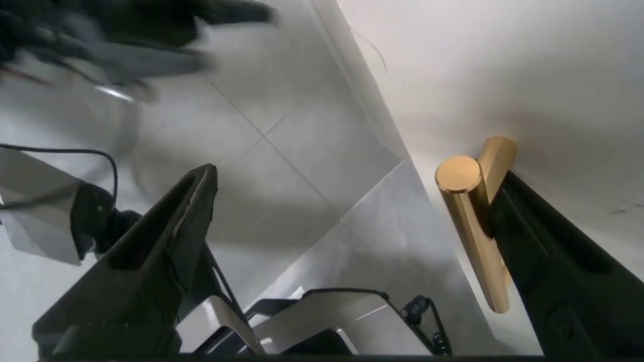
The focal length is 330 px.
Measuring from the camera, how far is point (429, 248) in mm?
767

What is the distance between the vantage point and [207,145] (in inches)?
23.70

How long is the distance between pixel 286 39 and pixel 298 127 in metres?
0.173

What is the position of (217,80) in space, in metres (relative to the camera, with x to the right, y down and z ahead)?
(-0.167, -0.160, 0.529)

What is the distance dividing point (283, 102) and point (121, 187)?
32.7 cm

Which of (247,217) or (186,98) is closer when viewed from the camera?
(186,98)

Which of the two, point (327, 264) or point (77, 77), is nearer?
point (77, 77)

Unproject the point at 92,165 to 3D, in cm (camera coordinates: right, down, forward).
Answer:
(-37.8, -2.5, 54.0)

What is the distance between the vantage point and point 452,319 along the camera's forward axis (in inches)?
26.67

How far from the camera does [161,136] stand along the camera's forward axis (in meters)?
0.557

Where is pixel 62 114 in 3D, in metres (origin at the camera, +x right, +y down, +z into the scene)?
(-0.375, -0.096, 0.475)

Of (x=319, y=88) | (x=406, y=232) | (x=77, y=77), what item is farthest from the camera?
(x=406, y=232)

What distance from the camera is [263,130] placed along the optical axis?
2.057 ft

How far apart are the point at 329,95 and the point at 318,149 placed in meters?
0.131

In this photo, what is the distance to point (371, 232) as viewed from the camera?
2.831 feet

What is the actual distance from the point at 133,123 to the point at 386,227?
60.7 centimetres

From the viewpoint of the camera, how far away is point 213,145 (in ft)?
1.990

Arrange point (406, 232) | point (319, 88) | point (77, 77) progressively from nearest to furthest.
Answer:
point (77, 77), point (319, 88), point (406, 232)

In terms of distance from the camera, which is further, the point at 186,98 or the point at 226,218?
the point at 226,218

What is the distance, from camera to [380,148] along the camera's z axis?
2.556 feet

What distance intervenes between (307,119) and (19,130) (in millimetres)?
440

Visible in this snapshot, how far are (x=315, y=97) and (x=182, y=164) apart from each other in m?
0.274

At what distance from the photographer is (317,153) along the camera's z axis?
0.714m
